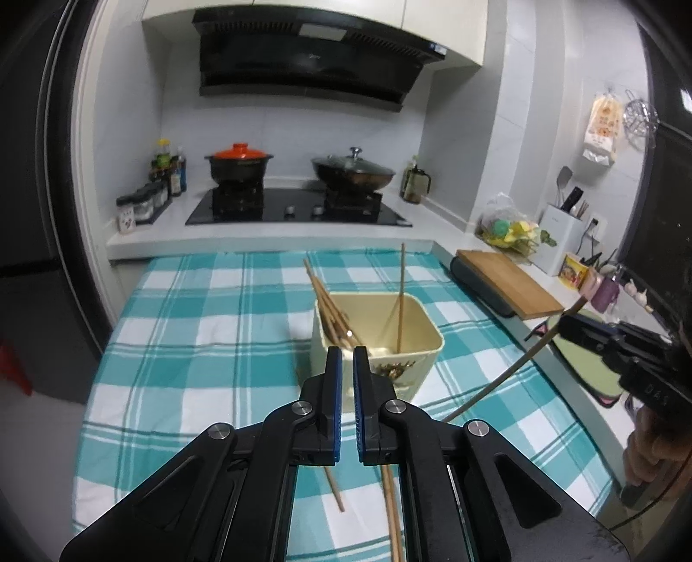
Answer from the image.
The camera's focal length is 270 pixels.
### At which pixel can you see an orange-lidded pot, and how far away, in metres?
(238, 163), 0.744 meters

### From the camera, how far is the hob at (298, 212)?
approx. 0.847 meters

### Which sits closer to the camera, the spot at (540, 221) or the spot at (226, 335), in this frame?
the spot at (226, 335)

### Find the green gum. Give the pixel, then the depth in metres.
I can't find the green gum in this picture.

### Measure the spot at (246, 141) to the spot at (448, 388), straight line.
approx. 1.165 meters

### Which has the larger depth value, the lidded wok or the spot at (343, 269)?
the lidded wok

